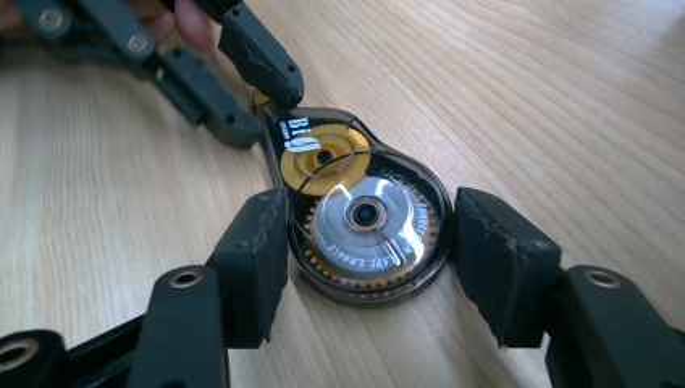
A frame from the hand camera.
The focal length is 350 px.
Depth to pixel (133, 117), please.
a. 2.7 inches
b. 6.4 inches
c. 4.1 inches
b
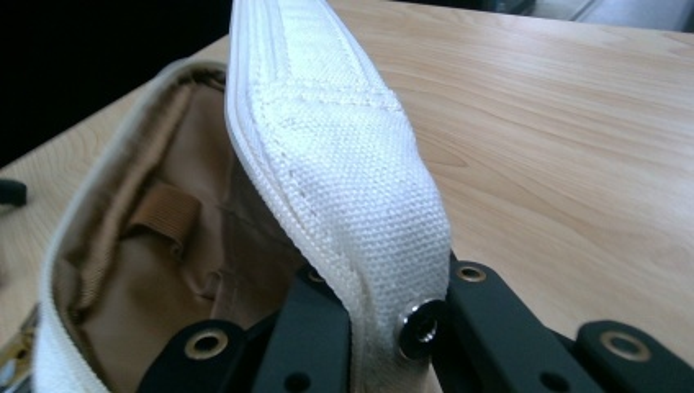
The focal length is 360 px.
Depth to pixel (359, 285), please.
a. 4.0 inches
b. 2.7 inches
b
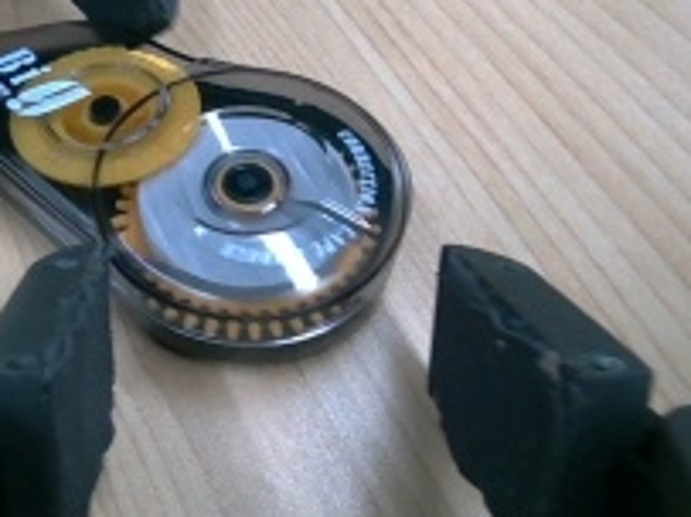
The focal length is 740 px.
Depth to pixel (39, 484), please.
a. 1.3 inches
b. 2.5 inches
b
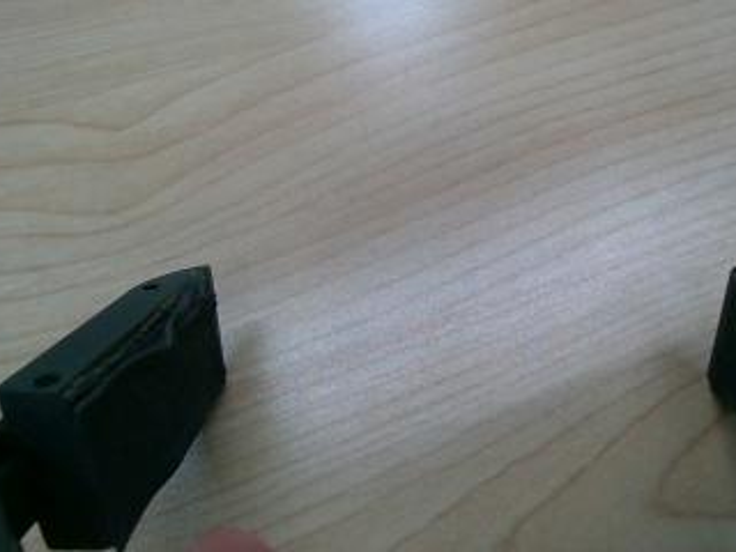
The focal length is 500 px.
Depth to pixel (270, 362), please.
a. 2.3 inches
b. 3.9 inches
b
